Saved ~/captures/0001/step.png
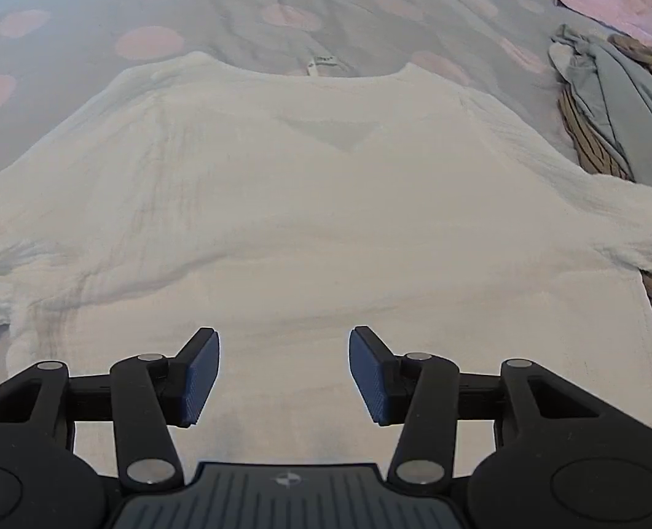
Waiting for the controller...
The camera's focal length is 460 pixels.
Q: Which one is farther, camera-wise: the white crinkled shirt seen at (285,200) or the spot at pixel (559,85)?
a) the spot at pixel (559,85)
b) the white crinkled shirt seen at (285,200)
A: a
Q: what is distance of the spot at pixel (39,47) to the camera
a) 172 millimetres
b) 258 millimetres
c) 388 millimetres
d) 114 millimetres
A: c
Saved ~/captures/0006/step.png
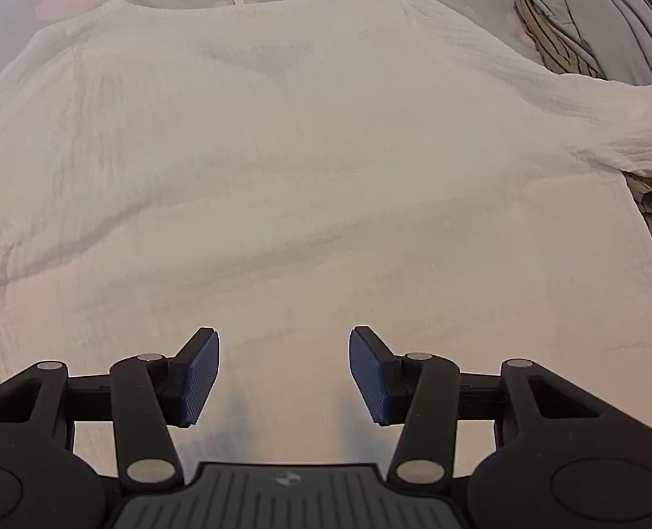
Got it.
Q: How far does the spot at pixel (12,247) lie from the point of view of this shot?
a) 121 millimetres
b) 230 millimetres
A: b
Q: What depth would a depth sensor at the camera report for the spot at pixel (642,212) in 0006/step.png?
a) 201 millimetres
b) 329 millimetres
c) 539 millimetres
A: b
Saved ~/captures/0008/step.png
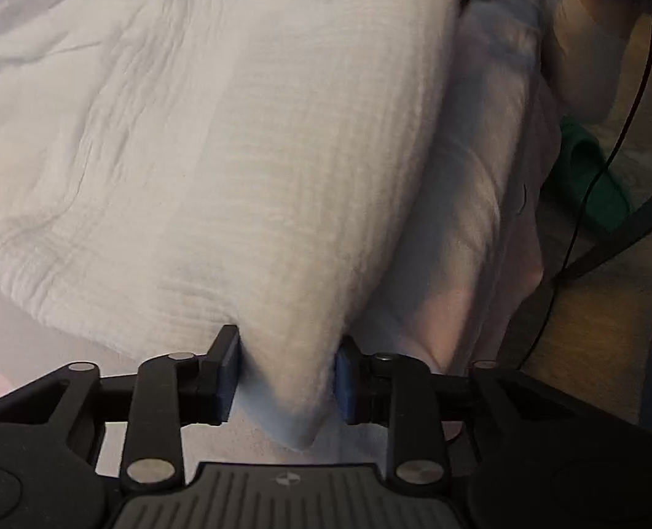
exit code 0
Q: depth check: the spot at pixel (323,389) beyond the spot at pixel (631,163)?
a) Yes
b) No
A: b
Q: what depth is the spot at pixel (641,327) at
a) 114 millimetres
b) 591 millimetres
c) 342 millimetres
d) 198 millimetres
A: b
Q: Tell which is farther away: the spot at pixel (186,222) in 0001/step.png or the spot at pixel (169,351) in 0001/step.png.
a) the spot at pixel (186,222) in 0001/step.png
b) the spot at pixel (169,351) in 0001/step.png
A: a
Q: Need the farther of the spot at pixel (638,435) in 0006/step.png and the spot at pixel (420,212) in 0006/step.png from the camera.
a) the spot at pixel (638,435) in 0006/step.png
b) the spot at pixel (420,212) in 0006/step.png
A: b
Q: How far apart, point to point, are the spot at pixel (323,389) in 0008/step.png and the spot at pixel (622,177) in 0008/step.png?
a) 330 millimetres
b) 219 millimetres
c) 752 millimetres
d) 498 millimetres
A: c
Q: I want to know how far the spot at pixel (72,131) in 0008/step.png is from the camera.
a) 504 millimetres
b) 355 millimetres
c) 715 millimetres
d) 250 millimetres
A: d
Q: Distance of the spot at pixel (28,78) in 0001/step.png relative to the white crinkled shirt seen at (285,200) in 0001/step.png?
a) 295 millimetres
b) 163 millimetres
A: a
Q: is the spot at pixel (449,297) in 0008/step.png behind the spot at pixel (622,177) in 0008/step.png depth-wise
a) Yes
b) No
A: b
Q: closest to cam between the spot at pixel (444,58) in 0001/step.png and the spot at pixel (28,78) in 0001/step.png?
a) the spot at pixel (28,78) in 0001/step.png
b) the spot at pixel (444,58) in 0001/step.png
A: a
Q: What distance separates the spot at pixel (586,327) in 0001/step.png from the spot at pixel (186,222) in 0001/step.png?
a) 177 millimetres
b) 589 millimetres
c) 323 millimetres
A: c
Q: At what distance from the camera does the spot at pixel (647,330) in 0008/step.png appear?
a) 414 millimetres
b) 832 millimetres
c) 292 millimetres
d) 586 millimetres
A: d
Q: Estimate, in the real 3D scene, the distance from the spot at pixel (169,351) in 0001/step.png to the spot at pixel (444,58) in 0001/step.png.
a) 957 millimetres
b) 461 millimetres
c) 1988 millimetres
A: b
